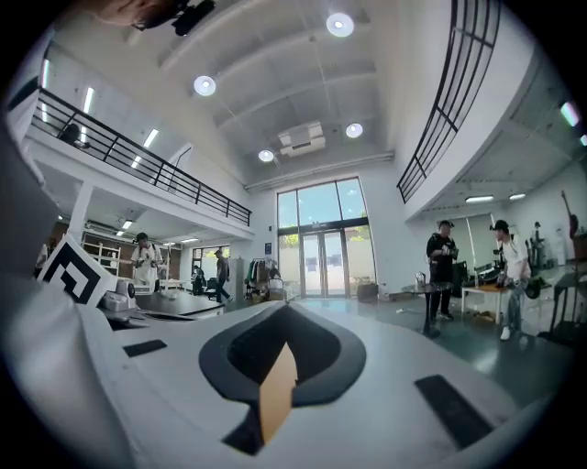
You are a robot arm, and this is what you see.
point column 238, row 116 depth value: 321 centimeters
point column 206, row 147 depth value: 351 centimeters
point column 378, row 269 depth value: 355 centimeters
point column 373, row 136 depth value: 381 centimeters
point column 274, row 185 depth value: 510 centimeters
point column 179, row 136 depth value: 308 centimeters
